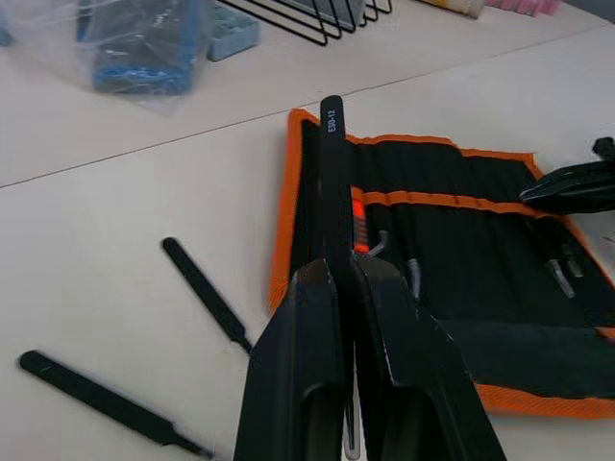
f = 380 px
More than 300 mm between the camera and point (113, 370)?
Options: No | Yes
No
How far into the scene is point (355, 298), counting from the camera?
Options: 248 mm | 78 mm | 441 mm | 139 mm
78 mm
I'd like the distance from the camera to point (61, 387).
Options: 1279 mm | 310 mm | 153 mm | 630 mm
153 mm
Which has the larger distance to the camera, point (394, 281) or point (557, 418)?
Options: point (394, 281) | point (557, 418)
point (557, 418)
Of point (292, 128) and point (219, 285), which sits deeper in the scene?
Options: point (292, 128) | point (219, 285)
point (292, 128)
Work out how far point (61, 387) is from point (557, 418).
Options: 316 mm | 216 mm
216 mm
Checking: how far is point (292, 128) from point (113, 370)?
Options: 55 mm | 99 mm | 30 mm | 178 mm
178 mm
